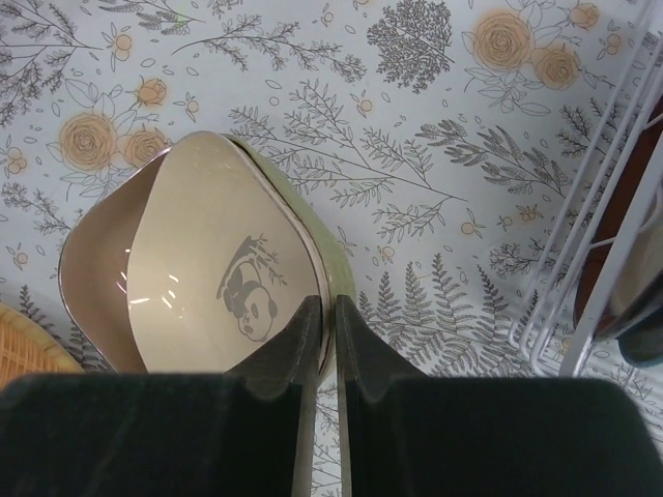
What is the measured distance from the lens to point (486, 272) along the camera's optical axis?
277 mm

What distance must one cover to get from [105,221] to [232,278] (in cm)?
9.3

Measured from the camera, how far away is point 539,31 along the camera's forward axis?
0.889ft

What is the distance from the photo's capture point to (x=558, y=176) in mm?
274

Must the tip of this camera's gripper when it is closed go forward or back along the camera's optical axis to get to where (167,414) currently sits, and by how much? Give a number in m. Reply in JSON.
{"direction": "back", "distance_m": 0.116}

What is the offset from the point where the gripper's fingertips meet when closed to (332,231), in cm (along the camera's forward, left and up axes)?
(12.8, -0.1, 3.4)

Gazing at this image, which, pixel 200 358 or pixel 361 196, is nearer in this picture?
pixel 200 358

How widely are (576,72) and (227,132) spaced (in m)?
0.239

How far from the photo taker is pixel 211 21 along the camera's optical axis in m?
0.273

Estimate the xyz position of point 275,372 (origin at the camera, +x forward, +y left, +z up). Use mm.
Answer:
(81, 11, -24)

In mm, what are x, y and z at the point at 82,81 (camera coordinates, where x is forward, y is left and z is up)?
(275, 170, 117)

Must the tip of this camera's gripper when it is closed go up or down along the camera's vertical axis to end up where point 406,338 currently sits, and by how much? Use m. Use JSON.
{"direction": "down", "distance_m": 0.039}

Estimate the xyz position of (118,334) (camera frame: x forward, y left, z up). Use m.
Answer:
(0.242, 0.128, -0.049)

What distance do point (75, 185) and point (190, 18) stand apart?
0.139 meters

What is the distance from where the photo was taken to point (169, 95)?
10.81 inches

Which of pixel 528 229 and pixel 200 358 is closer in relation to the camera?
pixel 200 358

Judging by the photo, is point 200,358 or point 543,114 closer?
point 200,358

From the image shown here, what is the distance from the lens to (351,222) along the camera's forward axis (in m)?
0.277

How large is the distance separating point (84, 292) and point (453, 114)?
25.7 cm

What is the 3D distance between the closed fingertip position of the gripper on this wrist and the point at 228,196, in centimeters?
8.4

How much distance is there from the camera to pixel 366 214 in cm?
27.6

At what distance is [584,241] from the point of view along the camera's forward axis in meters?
0.234

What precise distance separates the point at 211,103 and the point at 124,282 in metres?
0.131

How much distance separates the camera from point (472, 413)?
0.108 ft

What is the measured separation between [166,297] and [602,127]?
0.299 metres
